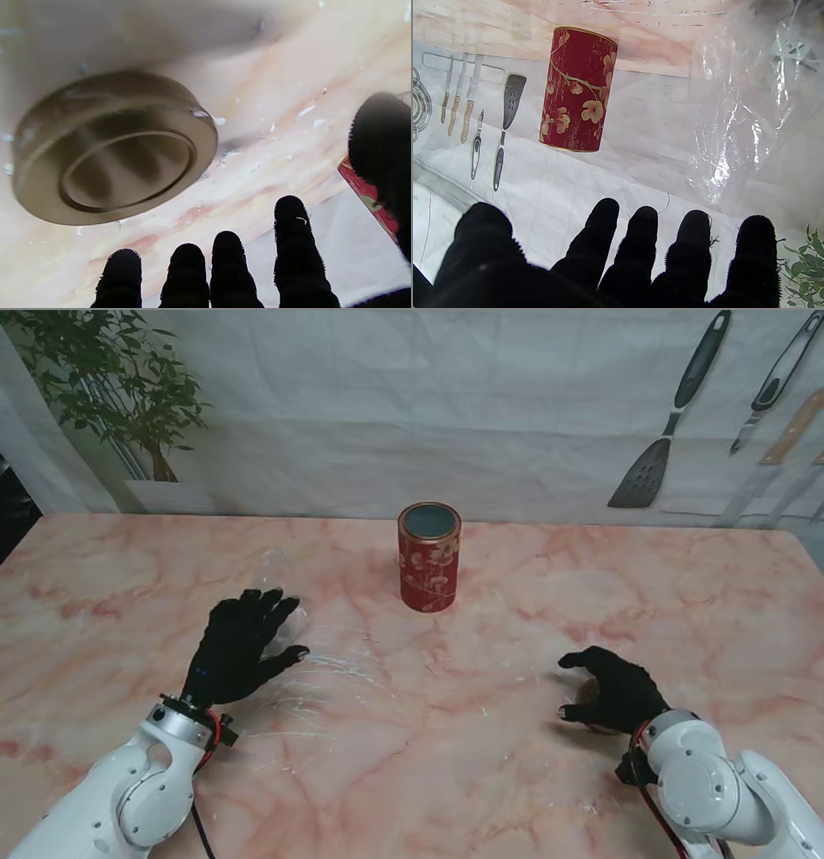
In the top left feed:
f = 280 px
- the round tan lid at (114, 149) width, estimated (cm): 8.0
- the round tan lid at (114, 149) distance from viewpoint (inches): 4.5
